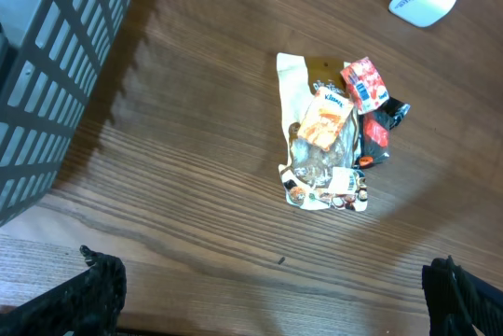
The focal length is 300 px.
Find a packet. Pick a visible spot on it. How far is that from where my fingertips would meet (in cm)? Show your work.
Where the fingertips would meet: pixel (273, 275), depth ≈ 9.5 cm
Packet: pixel (367, 90), depth ≈ 43.1 cm
Ahead = object depth - fingertip depth = 43.1 - 9.5 = 33.6 cm
Right of the fingertips ≈ 13.0 cm
Down from the fingertips ≈ -14.6 cm
Total distance = √(ahead² + right² + down²) = √(33.6² + 13.0² + (-14.6)²) = 38.9 cm
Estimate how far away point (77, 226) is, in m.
0.36
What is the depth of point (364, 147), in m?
0.46
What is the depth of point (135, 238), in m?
0.38
